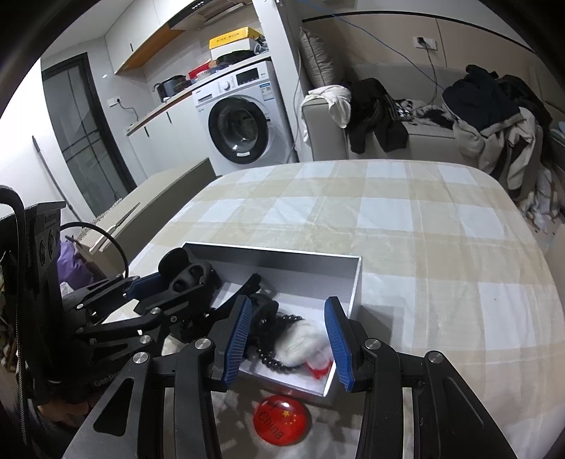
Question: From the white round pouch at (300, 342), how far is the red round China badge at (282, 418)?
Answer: ~63 mm

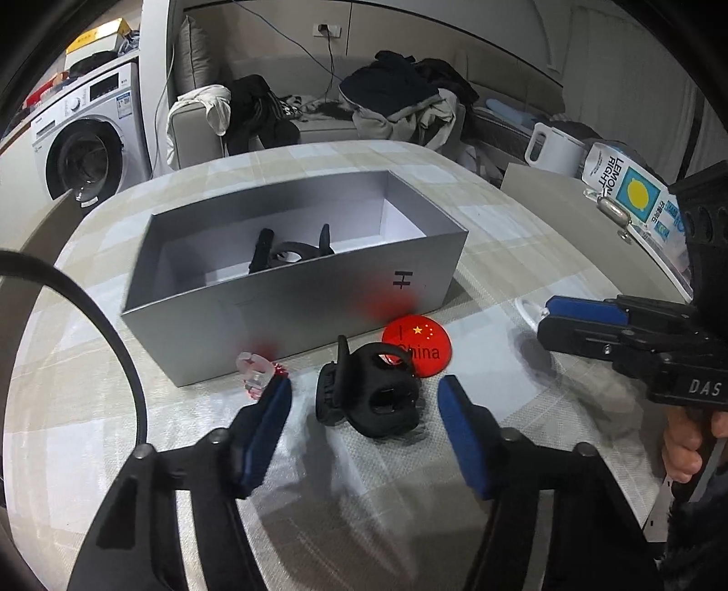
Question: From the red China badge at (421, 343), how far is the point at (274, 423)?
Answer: ~100 mm

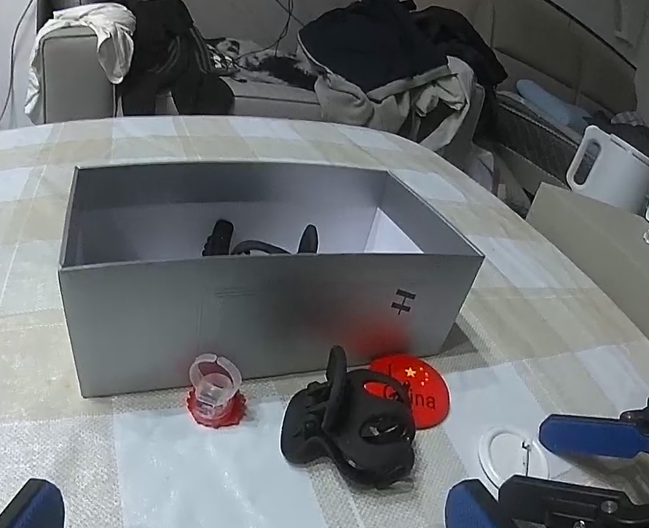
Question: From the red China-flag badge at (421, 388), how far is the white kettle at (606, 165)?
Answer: ~906 mm

